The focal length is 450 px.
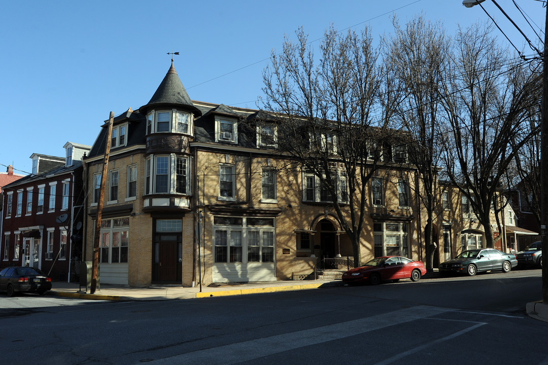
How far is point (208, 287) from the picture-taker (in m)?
23.5

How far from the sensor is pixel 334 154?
27.7m

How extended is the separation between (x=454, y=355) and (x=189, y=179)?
1945 centimetres

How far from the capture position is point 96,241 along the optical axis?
20.6 metres

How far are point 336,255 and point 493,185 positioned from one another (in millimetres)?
10308

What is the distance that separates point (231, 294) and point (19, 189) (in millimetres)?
24681

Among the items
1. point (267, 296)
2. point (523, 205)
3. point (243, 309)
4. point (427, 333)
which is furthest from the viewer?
point (523, 205)

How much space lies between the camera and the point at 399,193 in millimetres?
31953

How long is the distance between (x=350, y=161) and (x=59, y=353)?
61.2 ft

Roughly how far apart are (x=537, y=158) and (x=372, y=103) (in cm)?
1476

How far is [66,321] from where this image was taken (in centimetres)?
1173

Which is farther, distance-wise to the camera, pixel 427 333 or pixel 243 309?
pixel 243 309

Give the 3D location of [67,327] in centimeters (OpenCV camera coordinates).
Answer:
(-478, 337, 1053)

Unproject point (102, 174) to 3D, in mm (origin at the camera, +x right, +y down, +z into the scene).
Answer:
(-7807, -382, 20734)

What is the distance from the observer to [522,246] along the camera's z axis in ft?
160

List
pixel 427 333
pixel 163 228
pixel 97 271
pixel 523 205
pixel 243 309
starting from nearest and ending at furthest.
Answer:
pixel 427 333, pixel 243 309, pixel 97 271, pixel 163 228, pixel 523 205

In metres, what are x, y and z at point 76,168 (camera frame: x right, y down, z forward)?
(-13.14, -0.96, 30.25)

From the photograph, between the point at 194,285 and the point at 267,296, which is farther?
the point at 194,285

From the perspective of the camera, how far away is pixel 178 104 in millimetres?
24938

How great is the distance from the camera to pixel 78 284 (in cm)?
2780

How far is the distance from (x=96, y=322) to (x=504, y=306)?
37.7ft

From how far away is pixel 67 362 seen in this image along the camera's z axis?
23.5ft

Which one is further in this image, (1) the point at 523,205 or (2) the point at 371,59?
(1) the point at 523,205
